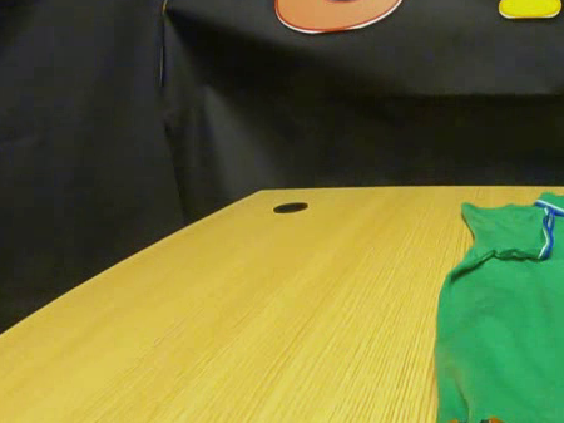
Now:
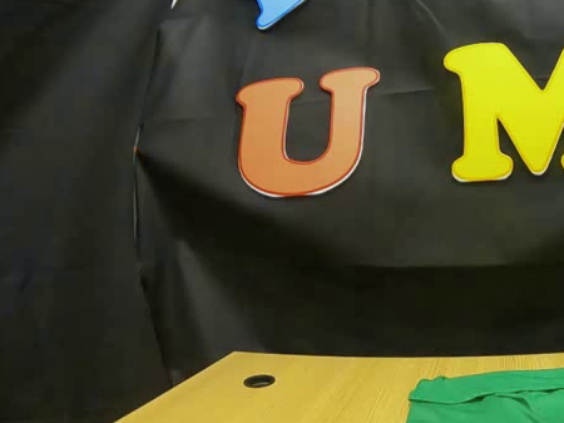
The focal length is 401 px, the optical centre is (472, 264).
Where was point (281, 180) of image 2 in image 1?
[320, 17]
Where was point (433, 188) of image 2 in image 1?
[478, 24]
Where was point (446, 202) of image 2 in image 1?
[492, 36]
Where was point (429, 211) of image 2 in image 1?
[473, 44]
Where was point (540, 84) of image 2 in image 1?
out of view
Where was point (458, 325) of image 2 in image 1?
[499, 157]
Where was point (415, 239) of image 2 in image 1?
[460, 67]
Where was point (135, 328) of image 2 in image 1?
[154, 183]
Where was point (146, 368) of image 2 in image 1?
[162, 225]
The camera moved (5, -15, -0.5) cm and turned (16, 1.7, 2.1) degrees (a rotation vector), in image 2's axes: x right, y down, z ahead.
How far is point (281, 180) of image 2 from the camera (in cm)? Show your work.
Same point in image 1: (320, 17)
Lens distortion: too large to triangulate
Depth by eye ≈ 71.0 cm
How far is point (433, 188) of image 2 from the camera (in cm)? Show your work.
Same point in image 1: (478, 24)
Lens distortion: too large to triangulate
Depth by eye ≈ 70.4 cm
